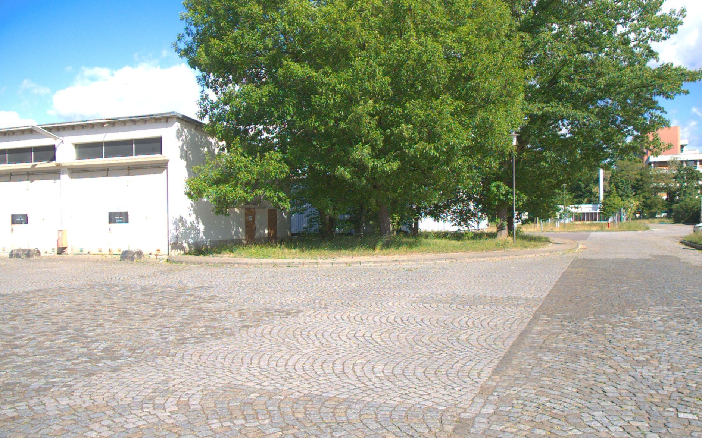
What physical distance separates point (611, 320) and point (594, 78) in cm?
2536

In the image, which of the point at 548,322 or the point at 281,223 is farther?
the point at 281,223

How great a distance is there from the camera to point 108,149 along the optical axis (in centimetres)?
2974

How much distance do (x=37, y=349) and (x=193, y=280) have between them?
8835mm

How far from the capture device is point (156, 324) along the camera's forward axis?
8993 millimetres

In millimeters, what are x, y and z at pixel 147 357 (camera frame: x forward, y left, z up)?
(6842, 2307, -1498)

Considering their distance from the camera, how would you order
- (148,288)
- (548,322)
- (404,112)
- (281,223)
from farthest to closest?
(281,223), (404,112), (148,288), (548,322)

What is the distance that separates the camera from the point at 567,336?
24.8 ft

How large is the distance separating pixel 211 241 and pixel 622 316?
20.7 metres

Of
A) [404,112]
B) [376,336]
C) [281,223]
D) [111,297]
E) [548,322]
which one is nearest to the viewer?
[376,336]

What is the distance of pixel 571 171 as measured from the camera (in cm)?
3264

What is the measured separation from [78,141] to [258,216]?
892cm

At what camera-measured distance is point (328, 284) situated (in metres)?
14.3

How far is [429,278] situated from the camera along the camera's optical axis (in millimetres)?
15294

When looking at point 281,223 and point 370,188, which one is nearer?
point 370,188

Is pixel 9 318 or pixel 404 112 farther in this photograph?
pixel 404 112

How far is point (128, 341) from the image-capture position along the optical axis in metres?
7.81

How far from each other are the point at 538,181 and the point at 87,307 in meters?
36.0

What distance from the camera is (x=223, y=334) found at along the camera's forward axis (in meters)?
8.14

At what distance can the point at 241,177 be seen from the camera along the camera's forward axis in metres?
21.9

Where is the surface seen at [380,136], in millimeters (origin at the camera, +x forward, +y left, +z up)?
(20920, -1030, 2719)

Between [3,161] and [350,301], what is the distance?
2710 centimetres

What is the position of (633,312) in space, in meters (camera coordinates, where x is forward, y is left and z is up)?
(9.38, -4.41, -1.40)
